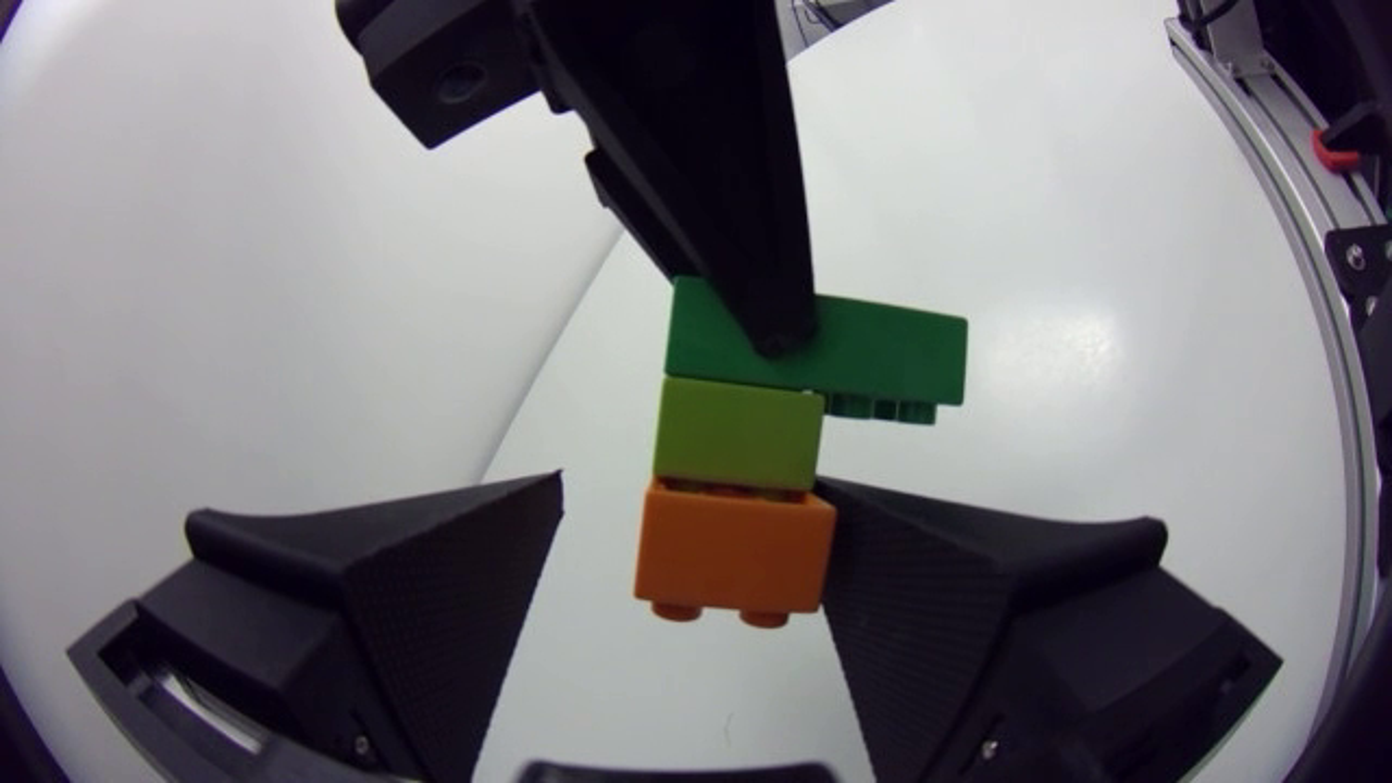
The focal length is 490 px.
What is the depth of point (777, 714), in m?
0.202
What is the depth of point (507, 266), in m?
0.747
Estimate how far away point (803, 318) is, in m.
0.087
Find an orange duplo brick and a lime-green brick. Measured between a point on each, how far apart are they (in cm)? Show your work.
Orange duplo brick: at (731, 551), depth ~ 7.6 cm
Lime-green brick: at (736, 431), depth ~ 8.8 cm
Difference across the image ~ 1.8 cm
Depth difference = 8.8 - 7.6 = 1.2 cm
Total distance = sqrt(difference across the image**2 + depth difference**2) = sqrt(1.8**2 + 1.2**2) = 2.2 cm
